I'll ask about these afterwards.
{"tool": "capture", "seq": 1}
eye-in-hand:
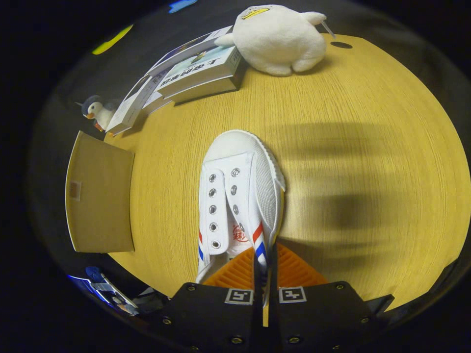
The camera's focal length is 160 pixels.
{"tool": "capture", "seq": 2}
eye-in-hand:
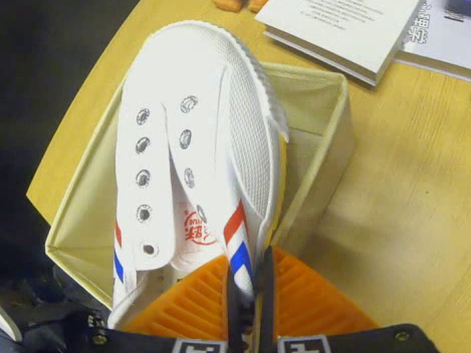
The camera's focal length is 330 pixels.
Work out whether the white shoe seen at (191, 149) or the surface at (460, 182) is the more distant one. surface at (460, 182)
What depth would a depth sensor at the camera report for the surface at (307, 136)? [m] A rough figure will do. 0.37
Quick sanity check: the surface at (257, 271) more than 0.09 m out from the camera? yes
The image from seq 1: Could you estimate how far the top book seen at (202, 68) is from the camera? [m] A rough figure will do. 0.21
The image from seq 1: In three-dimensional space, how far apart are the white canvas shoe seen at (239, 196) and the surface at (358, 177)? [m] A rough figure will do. 0.14
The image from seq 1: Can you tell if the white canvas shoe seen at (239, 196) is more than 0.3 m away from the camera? no
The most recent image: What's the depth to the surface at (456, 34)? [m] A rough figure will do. 0.30
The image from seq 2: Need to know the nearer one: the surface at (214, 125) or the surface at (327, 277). surface at (214, 125)
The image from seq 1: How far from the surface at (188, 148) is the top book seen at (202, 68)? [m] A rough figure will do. 0.16
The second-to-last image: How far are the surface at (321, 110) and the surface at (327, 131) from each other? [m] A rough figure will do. 0.04
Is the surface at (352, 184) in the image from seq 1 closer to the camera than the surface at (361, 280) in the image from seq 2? yes
